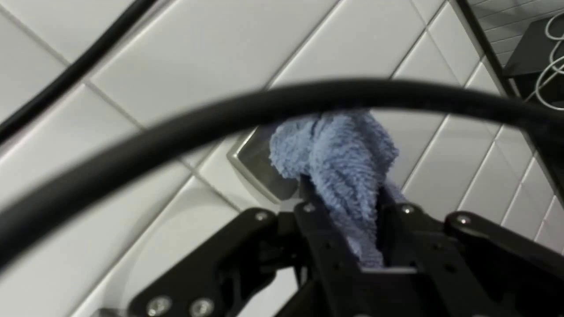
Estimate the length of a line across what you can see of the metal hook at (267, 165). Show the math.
True size ≈ 5.0 cm
Edge pixels: (247, 139), (291, 196)
Apparent size = √((291 − 247)² + (196 − 139)²) = 72 px
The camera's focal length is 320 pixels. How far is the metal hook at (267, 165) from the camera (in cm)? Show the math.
Distance = focal length × true size / apparent size = 320 × 5.0 / 72 = 22.2 cm
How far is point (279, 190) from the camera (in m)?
0.222
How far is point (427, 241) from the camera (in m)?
0.099
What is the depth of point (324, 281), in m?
0.080
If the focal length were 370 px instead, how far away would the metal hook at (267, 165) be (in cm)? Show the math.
Distance = focal length × true size / apparent size = 370 × 5.0 / 72 = 25.7 cm
